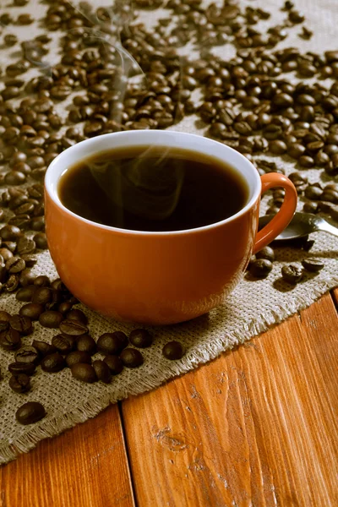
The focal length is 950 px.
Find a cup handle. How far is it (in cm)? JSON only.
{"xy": [281, 213], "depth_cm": 40.5}
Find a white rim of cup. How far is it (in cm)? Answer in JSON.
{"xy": [156, 141], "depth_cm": 40.7}
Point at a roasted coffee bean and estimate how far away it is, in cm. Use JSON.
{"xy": [111, 342], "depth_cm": 38.5}
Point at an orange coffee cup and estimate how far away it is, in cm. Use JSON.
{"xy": [158, 255], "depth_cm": 35.7}
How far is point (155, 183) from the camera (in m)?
0.41
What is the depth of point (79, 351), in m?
0.39
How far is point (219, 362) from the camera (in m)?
0.39
